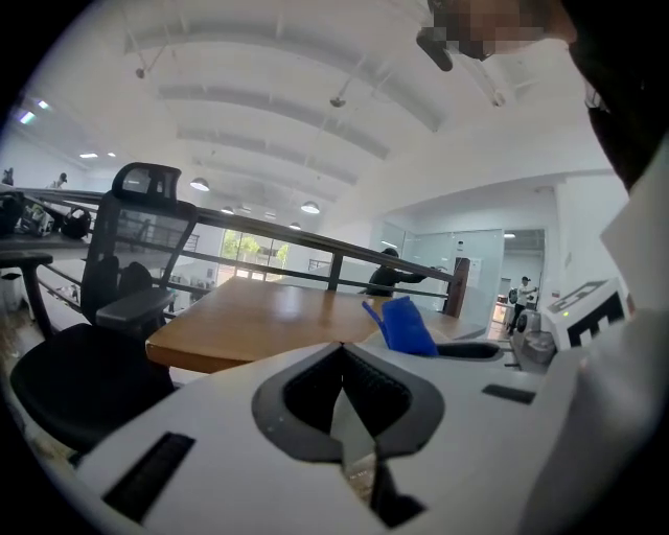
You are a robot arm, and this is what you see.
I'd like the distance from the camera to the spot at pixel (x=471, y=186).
1.50 meters
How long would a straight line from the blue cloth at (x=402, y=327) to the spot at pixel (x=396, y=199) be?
3.18 meters
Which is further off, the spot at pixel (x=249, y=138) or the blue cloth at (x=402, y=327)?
The spot at pixel (x=249, y=138)
